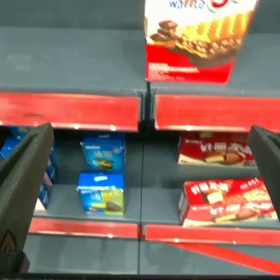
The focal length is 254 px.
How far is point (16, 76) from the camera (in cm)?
32.4
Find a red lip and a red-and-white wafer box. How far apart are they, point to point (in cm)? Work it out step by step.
Red lip: pixel (11, 105), depth: about 30.1 cm
Red-and-white wafer box: pixel (195, 39), depth: about 25.1 cm
Offset in the image plane: about 21.6 cm
Depth offset = 30.1 - 25.1 = 5.0 cm
Distance = sqrt(offset in the image plane^2 + depth offset^2) = sqrt(21.6^2 + 5.0^2) = 22.2 cm
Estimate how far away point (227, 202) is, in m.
0.516
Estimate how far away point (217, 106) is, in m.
0.283
